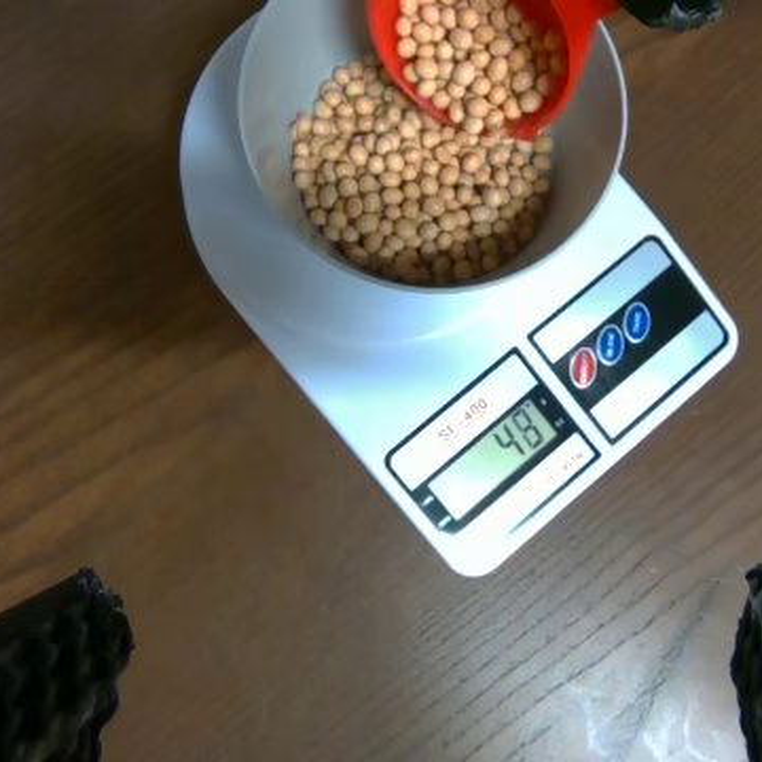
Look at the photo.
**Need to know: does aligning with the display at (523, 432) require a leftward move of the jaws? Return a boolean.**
false

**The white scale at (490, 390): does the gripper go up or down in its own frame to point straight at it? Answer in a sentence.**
For pointing at the white scale at (490, 390), the required vertical shift in gripper coordinates is down.

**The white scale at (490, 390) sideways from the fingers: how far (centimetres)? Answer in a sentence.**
The horizontal offset in the image from the tool tip to the white scale at (490, 390) is 2.0 cm right.

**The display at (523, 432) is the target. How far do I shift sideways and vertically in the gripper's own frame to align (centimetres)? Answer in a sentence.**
The alignment correction needed for the display at (523, 432) in the gripper's frame is 3.4 cm right and 6.2 cm down.

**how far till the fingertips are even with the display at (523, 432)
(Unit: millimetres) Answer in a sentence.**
Projected onto the approach axis, the distance from the fingertips to the display at (523, 432) comes to 161 mm.

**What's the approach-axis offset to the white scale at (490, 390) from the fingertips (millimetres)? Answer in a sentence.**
The white scale at (490, 390) lies ahead of the gripper tips, along the gripper axis, by 166 mm.

